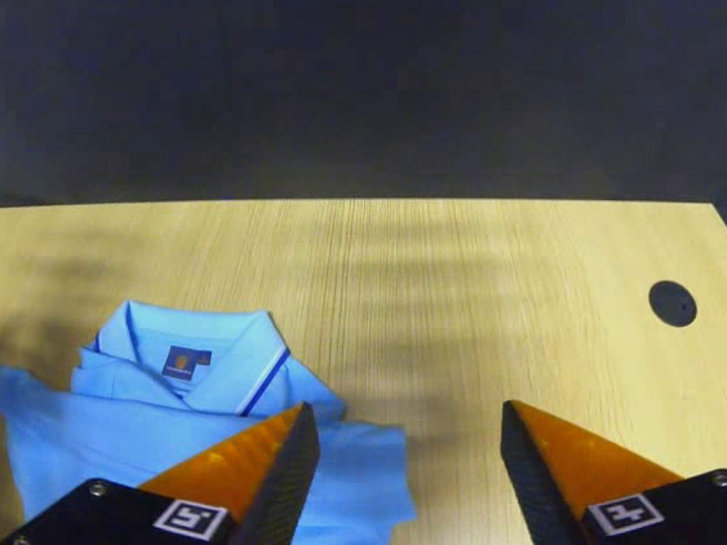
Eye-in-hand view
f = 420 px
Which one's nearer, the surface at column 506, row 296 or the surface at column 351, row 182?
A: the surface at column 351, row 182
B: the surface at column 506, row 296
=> B
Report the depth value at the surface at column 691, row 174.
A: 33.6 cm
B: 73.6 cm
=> A
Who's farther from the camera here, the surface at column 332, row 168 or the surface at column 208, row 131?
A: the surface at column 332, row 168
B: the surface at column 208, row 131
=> A
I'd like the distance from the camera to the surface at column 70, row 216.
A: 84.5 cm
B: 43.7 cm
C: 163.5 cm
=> B
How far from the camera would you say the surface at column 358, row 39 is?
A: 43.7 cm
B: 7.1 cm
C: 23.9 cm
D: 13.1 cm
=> C
